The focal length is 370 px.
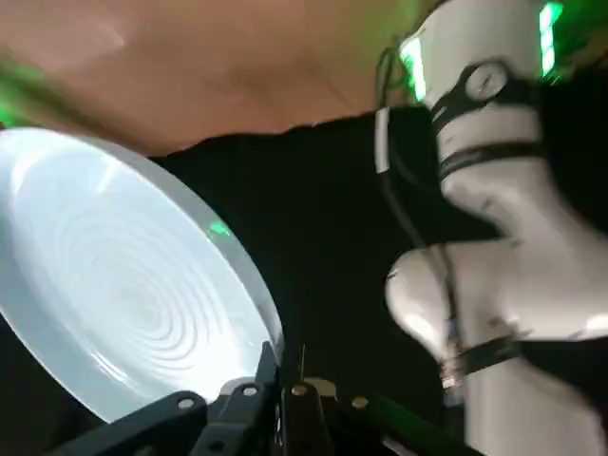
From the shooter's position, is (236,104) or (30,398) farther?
(30,398)

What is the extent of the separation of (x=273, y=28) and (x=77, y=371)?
445mm

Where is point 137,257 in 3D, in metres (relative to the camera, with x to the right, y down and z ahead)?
(-0.079, 0.013, 0.172)

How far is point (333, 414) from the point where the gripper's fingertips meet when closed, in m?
0.05

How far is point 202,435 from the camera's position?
3.22 inches

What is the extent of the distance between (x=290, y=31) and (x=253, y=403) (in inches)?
19.48

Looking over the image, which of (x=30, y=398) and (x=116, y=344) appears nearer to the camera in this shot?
(x=116, y=344)

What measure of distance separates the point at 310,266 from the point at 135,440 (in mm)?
617

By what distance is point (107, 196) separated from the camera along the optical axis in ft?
0.51

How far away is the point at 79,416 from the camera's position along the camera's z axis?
0.79 metres

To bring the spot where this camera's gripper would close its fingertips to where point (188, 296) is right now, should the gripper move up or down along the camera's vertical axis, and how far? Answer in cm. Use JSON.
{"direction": "up", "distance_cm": 2.3}

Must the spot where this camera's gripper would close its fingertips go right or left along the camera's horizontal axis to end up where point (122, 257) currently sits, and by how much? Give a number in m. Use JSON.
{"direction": "left", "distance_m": 0.080}

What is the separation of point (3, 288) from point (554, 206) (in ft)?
1.47

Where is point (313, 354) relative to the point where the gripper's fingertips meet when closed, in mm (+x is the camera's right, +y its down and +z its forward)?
(24, 173, 512)

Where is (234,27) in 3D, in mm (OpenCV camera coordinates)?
(-92, -263, 474)

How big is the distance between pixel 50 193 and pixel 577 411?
0.41 m

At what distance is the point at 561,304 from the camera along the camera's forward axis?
0.35m

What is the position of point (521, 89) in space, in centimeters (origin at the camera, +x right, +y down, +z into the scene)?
(23.2, -15.1, 39.2)

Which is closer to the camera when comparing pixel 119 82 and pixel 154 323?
pixel 154 323

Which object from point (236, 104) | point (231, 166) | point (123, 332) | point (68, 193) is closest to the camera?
point (68, 193)

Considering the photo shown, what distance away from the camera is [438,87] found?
449mm

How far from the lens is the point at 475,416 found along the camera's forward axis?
354 mm

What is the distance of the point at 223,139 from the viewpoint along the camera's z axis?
0.82 m

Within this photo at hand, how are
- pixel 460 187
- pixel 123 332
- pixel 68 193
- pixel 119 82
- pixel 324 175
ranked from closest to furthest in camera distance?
pixel 68 193
pixel 123 332
pixel 460 187
pixel 119 82
pixel 324 175

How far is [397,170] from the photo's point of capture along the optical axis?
577mm

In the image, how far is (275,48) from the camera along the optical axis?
20.47 inches

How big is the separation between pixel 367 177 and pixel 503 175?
12.88 inches
